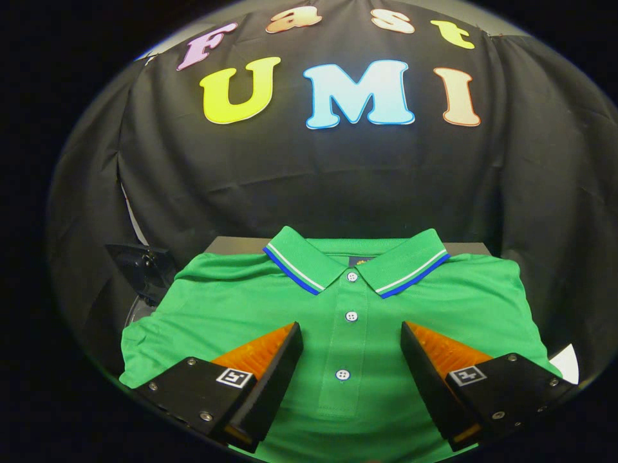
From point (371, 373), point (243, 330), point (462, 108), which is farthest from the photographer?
point (462, 108)

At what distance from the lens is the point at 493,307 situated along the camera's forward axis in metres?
0.13

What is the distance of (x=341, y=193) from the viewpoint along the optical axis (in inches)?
29.04

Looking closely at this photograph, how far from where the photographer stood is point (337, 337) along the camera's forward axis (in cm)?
14.7

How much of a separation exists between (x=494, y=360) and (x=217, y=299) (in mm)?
240

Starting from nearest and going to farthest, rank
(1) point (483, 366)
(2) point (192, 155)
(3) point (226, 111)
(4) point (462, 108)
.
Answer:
(1) point (483, 366) < (4) point (462, 108) < (3) point (226, 111) < (2) point (192, 155)

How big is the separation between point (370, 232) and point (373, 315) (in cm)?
66.8

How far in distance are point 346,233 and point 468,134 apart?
64.3 centimetres

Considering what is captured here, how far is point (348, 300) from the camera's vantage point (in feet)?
0.59

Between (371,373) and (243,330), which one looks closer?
(371,373)

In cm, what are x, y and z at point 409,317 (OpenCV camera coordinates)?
(8.2, 8.4, 14.9)

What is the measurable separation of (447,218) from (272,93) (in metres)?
0.86

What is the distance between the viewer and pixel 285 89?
57.5 cm

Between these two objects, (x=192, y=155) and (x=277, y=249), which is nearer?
(x=277, y=249)

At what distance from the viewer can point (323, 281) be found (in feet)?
0.67

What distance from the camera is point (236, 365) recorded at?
87mm

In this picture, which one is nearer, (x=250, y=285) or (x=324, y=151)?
(x=250, y=285)

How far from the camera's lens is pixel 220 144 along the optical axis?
67.8cm

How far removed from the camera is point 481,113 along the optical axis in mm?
433

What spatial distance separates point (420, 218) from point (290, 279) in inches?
26.70

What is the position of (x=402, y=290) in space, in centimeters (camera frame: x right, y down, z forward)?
(8.5, 6.3, 17.5)

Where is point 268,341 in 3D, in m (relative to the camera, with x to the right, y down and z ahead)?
(-0.031, 0.081, 0.121)

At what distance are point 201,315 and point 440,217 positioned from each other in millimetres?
818
